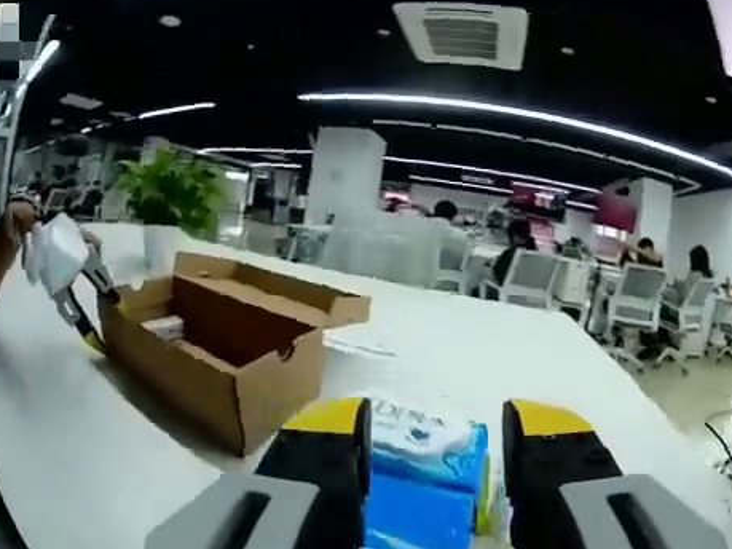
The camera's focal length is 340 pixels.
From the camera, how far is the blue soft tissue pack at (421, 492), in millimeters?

Roughly 191 millimeters from the viewpoint.

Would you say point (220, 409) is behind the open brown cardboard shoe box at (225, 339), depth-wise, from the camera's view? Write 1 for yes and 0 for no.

0

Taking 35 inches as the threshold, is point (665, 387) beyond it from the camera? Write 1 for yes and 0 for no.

1

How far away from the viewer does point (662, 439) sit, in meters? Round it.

The depth is 0.28 meters.

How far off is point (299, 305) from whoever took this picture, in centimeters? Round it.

Close to 53 centimeters.

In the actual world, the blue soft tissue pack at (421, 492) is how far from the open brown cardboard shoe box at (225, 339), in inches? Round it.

roughly 14 inches

